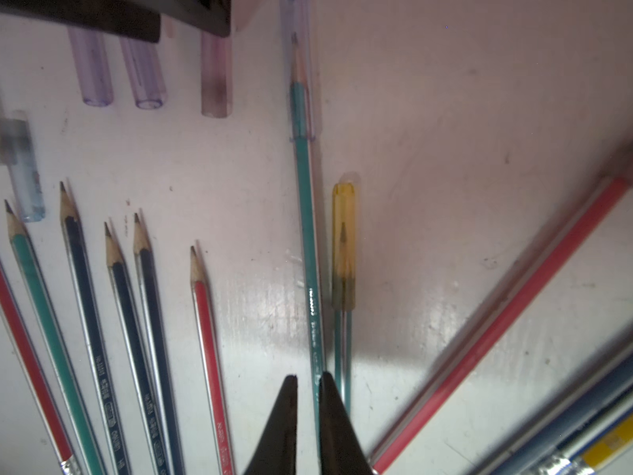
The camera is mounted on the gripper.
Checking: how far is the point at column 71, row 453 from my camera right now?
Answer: 16.8 centimetres.
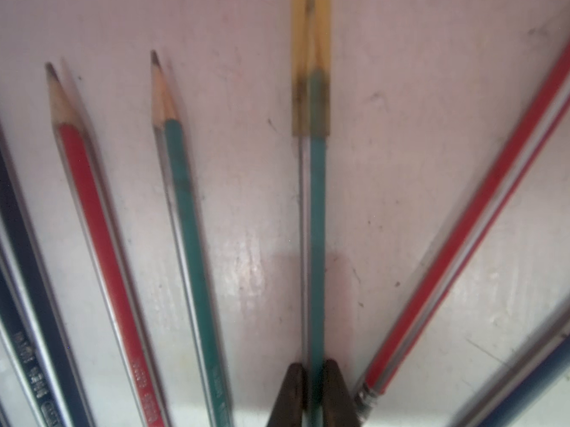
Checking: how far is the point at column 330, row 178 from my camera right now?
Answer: 7.9 centimetres.
